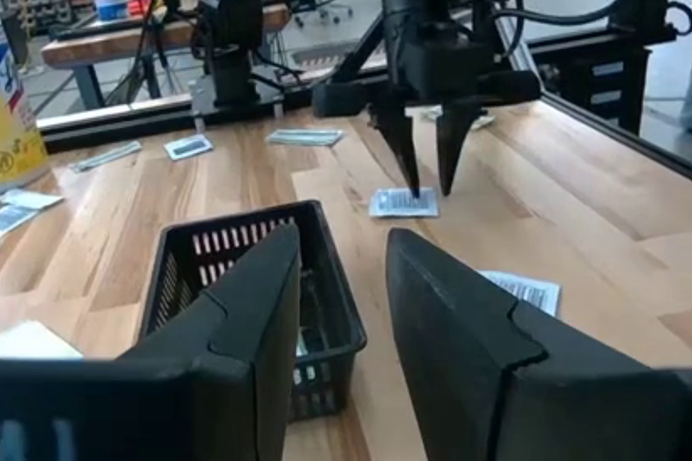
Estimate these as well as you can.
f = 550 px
Question: How far forward is the black basket @ (204, 244), measured from the fingertips along where the gripper points?
A) 25 cm B) 12 cm C) 52 cm
Answer: A)

Question: Which way, and how far, should the hand shift sideways to be centered on the black basket @ (204, 244)?
A) left by 8 cm B) right by 8 cm
Answer: A)

